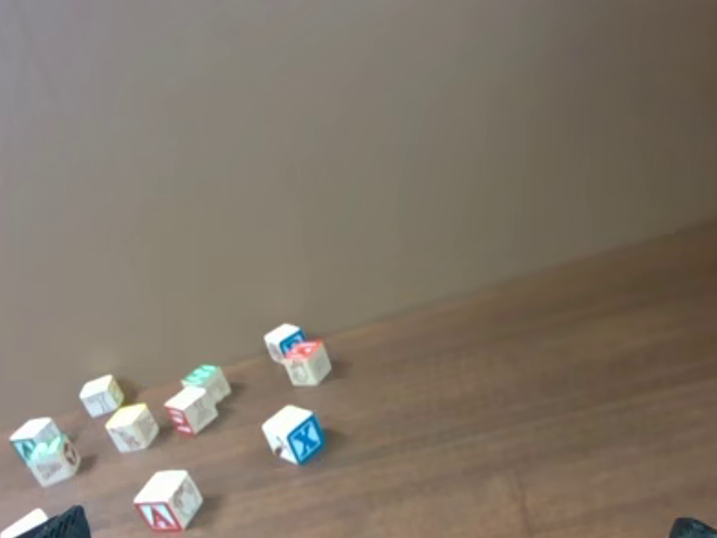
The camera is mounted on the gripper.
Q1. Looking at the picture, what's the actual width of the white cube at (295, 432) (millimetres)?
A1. 41 mm

